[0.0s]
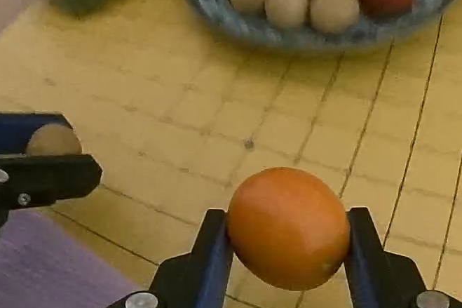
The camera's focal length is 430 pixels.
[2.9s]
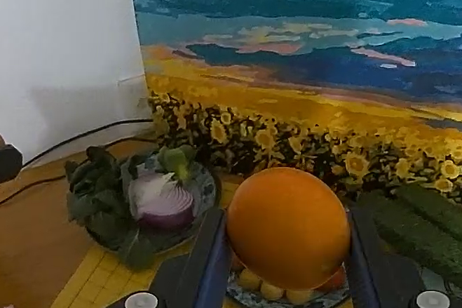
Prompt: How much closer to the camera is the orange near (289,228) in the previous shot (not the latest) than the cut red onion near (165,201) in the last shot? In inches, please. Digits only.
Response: 13.4

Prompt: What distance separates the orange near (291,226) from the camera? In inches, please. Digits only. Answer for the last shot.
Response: 3.9

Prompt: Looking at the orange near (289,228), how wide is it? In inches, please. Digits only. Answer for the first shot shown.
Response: 1.3

